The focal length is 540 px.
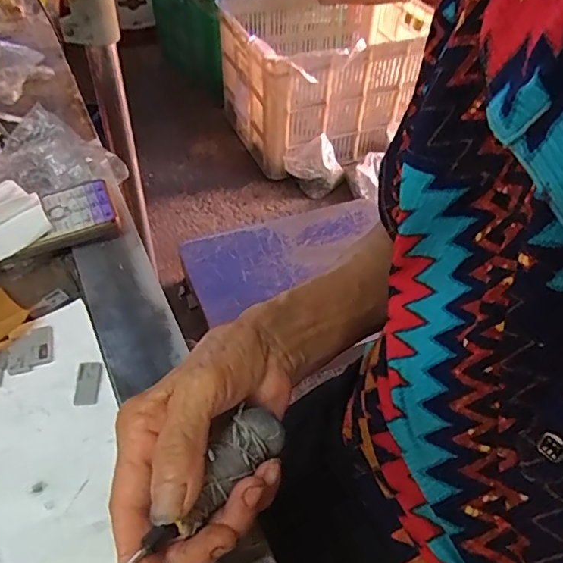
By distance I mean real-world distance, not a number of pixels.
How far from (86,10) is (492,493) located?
0.663 m

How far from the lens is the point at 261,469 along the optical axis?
0.241 meters

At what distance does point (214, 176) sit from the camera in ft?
5.557

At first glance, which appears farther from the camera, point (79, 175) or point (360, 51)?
point (360, 51)

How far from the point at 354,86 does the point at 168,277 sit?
2.437ft

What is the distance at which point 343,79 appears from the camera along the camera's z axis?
147.8 cm

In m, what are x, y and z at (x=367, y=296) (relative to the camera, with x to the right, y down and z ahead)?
(0.057, 0.010, 0.354)

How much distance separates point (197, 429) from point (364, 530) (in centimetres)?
27.1

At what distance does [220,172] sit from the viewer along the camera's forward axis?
171.3 cm

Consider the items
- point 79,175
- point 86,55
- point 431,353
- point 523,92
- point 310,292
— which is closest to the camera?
point 523,92

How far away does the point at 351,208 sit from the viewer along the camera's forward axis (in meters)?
1.355

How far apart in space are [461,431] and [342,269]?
13.5 cm

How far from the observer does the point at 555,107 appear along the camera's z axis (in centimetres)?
17.6

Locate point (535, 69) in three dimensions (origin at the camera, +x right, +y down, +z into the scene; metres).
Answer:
(0.085, -0.071, 0.181)

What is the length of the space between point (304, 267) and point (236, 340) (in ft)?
3.140

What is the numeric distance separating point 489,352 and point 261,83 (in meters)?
1.363

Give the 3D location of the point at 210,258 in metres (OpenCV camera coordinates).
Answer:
(-0.162, -0.051, 1.216)

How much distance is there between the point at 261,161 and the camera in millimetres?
1665

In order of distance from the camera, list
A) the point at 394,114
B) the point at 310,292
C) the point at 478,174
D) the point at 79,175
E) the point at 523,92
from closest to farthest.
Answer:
the point at 523,92 → the point at 478,174 → the point at 310,292 → the point at 79,175 → the point at 394,114

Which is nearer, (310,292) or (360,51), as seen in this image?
(310,292)

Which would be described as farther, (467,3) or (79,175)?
(79,175)

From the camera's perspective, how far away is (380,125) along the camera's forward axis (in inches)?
65.50

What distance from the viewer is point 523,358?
0.730 feet
